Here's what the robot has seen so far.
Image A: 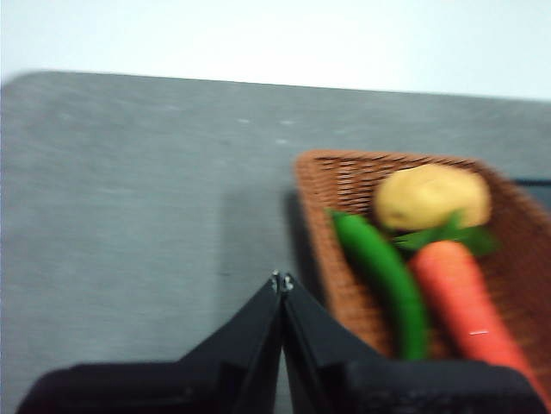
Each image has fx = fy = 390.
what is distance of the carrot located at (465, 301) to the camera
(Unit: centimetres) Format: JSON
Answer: {"result_cm": 25.2}
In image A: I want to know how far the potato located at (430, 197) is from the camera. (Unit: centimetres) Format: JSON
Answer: {"result_cm": 31.7}
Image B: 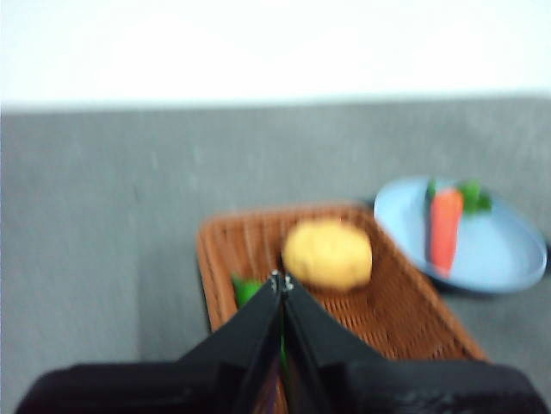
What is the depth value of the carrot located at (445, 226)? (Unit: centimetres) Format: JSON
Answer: {"result_cm": 48.8}
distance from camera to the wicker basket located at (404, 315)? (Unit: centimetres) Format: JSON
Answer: {"result_cm": 35.4}
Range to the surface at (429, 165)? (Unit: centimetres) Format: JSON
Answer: {"result_cm": 66.1}
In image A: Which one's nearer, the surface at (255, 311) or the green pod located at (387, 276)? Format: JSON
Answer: {"result": "surface at (255, 311)"}
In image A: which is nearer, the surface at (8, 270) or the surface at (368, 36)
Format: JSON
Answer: {"result": "surface at (8, 270)"}
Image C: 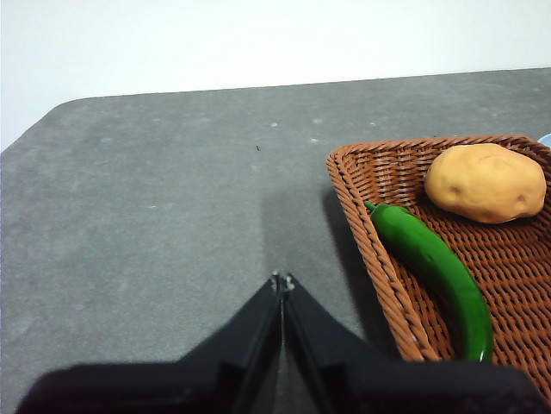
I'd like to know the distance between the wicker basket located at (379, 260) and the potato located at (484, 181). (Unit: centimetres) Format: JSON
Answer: {"result_cm": 12.7}
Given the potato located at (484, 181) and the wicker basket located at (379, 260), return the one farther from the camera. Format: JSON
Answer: {"result": "potato"}
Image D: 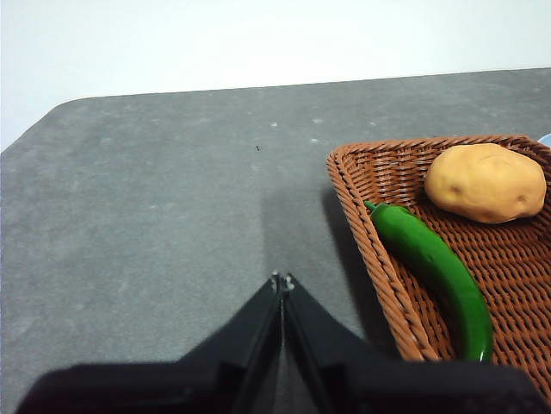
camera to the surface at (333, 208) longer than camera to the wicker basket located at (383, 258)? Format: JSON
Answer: {"result": true}
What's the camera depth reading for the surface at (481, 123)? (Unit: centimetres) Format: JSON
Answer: {"result_cm": 54.6}
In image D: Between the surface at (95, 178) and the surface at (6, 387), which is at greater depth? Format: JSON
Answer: {"result": "surface at (95, 178)"}
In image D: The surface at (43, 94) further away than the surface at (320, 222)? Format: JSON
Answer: {"result": true}
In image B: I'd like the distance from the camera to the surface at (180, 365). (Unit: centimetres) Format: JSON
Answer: {"result_cm": 5.7}
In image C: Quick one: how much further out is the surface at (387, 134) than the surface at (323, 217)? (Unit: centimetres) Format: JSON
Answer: {"result_cm": 15.7}
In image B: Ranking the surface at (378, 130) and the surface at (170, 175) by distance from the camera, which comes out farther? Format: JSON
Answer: {"result": "surface at (378, 130)"}
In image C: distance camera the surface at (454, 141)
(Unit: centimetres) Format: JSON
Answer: {"result_cm": 35.8}
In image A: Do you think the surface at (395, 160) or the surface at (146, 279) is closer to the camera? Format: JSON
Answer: {"result": "surface at (146, 279)"}
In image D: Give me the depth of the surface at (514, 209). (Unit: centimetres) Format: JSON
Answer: {"result_cm": 30.2}
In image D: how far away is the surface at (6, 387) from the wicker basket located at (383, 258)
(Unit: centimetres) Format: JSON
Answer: {"result_cm": 23.5}
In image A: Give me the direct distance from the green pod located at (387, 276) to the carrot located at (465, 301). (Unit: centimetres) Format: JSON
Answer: {"result_cm": 5.0}
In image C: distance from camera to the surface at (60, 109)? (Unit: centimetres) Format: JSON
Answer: {"result_cm": 66.6}
